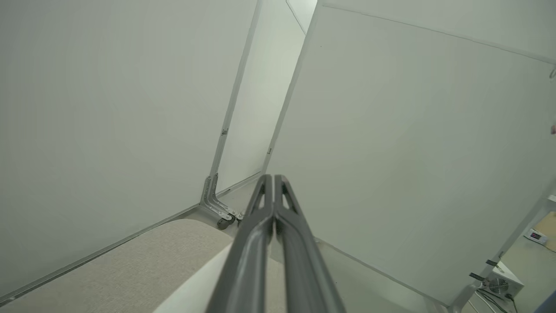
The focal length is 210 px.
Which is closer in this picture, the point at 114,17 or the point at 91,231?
the point at 114,17

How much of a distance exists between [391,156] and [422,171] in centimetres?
15.6

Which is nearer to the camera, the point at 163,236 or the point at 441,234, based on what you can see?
the point at 163,236

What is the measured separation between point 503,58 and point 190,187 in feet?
4.901

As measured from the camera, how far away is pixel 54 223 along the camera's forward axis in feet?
1.817

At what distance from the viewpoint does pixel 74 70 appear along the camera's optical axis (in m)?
0.467

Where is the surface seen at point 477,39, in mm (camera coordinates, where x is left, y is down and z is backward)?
(-820, -524, -824)

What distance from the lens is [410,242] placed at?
105.3cm

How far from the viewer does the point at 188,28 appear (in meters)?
0.702

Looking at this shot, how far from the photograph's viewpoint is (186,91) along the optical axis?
805 millimetres

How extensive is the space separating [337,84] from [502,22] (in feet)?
2.245

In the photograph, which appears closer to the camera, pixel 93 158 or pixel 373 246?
pixel 93 158

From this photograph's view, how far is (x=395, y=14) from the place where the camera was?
2.969 ft

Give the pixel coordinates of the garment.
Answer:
[195,291]

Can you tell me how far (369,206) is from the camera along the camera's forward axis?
1093 mm

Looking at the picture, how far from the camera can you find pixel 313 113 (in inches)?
43.93

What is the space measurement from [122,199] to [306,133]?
2.843 ft

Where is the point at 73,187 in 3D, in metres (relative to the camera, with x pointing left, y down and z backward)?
(0.567, 0.058, -0.566)
